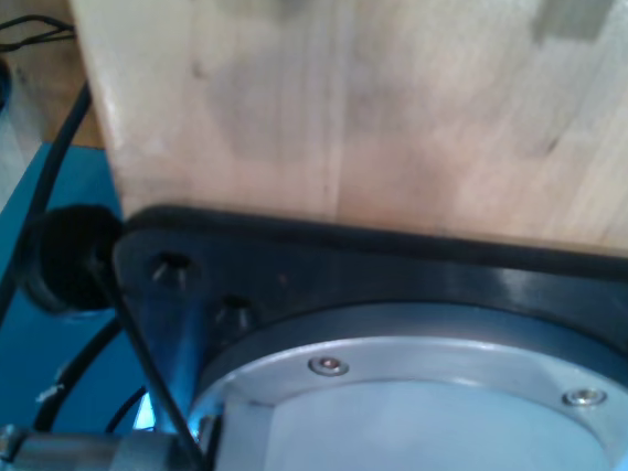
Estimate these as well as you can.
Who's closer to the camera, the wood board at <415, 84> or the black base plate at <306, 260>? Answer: The wood board.
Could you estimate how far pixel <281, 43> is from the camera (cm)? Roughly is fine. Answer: 10 cm.
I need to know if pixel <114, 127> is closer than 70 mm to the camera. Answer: No.
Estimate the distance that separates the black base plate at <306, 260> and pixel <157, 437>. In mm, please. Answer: 58 mm.
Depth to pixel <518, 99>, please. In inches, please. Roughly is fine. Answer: 4 in.
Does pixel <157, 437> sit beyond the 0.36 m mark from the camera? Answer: No.
